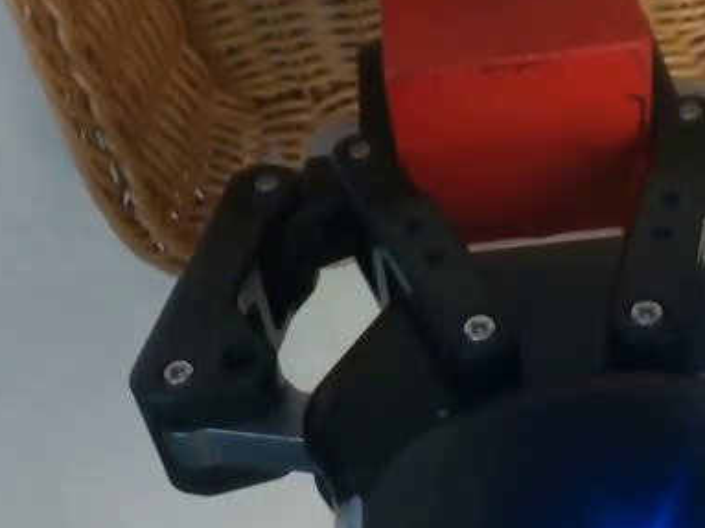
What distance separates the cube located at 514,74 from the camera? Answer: 16.9 cm
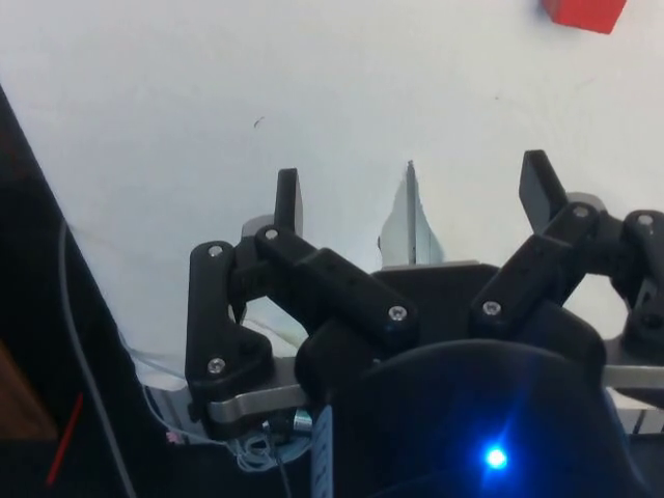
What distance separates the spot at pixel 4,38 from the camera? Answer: 56.9 cm
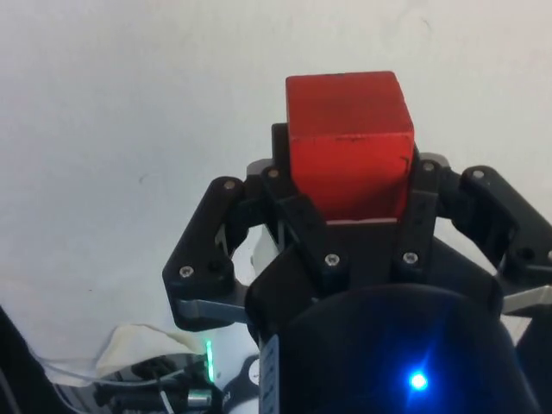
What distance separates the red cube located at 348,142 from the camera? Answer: 17.0 cm
